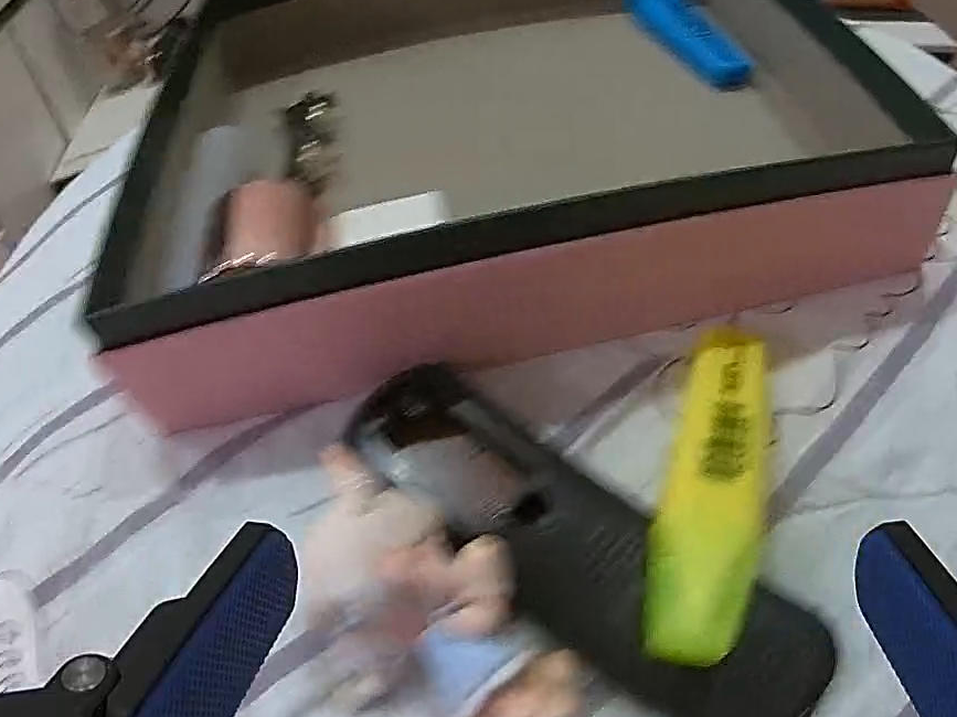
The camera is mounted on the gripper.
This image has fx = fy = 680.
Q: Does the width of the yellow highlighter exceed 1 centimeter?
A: Yep.
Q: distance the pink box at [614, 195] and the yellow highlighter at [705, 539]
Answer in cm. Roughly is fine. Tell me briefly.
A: 9 centimeters
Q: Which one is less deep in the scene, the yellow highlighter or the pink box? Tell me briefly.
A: That's the yellow highlighter.
